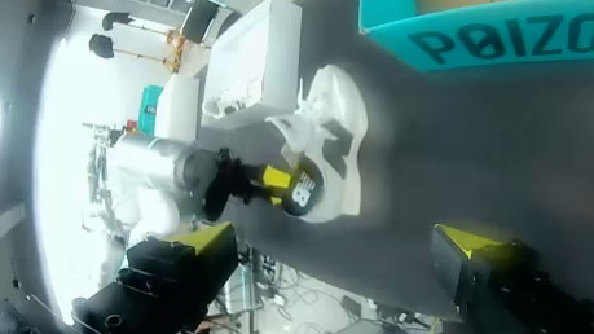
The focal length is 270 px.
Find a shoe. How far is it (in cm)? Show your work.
Pixel: (326, 130)
Endpoints: (311, 82), (334, 217)
Span in the image = √((334 − 311)² + (217 − 82)²) = 137 px
Physical span ≈ 25.5 cm
Depth = focal length × physical span ÷ span in the image = 270 × 25.5 ÷ 137 = 50.3 cm
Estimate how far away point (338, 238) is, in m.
0.500
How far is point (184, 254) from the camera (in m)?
0.070
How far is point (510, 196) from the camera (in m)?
0.308
